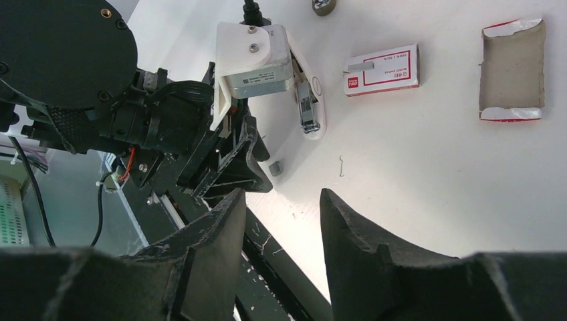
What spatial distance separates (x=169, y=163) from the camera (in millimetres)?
431

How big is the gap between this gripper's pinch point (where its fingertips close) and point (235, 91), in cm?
7.7

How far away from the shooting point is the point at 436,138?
24.5 centimetres

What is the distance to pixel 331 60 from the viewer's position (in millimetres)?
314

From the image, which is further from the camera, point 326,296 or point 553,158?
point 326,296

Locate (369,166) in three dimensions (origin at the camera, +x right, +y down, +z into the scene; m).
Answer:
(0.079, 0.005, 0.271)

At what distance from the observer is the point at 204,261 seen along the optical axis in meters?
0.069

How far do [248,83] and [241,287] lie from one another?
0.238 metres

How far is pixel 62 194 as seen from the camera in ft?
1.991

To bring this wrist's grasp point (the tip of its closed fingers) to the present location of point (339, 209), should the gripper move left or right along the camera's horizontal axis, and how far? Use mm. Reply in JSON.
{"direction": "right", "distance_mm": 22}

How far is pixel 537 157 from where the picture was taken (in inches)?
8.12

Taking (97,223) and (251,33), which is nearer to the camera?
(251,33)

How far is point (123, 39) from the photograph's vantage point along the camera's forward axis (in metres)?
0.135

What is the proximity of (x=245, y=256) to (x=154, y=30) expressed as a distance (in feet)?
1.481

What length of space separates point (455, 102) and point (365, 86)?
0.254ft

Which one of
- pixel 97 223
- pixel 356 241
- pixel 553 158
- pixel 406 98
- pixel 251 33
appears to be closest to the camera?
pixel 356 241

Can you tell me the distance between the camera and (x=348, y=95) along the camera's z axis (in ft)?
0.937

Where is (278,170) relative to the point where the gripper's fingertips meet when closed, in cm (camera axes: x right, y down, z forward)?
(-0.7, -0.6, 17.1)

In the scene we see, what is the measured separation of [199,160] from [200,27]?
32.0 centimetres

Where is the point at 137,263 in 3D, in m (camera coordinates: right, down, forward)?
(-0.021, 0.014, 0.040)

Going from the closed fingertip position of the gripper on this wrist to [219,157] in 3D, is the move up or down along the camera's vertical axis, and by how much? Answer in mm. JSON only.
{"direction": "up", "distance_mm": 20}

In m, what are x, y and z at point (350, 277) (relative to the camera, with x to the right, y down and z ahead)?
(0.018, 0.032, 0.079)

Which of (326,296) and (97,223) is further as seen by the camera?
(97,223)

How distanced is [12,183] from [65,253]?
983 mm

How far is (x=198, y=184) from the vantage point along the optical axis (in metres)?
0.245

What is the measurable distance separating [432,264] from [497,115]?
234 mm

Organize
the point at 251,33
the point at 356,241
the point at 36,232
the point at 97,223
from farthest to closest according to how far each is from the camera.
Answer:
the point at 36,232 → the point at 97,223 → the point at 251,33 → the point at 356,241
